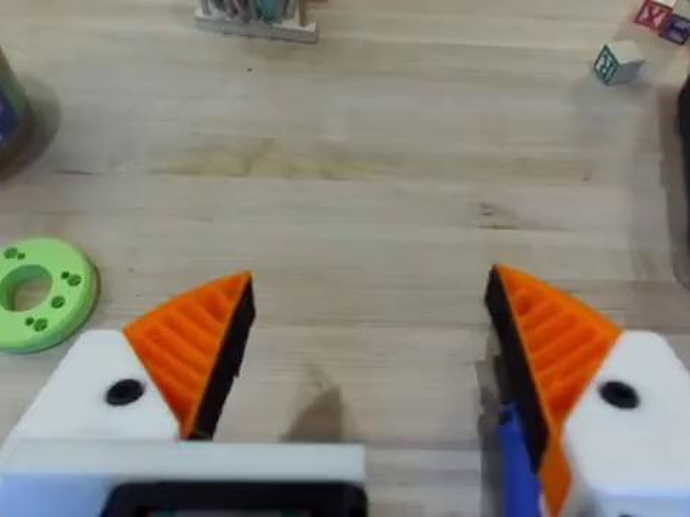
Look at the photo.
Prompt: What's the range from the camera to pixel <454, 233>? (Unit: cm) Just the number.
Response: 44.6

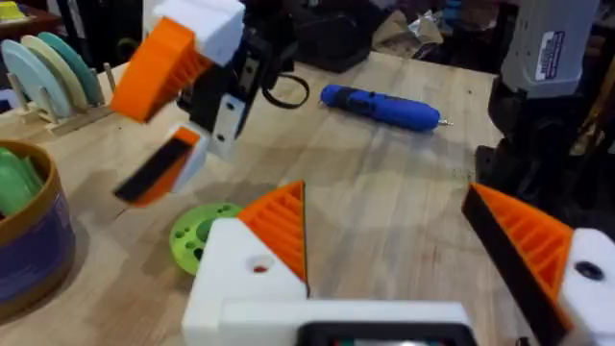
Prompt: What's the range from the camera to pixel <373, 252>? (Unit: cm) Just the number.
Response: 37.1

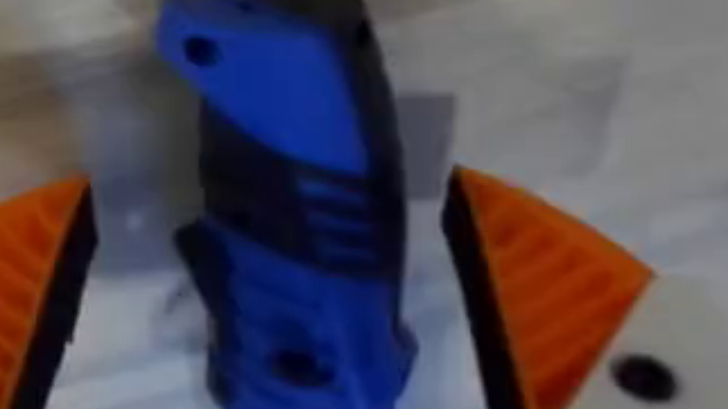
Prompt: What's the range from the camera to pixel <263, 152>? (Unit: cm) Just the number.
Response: 18.6

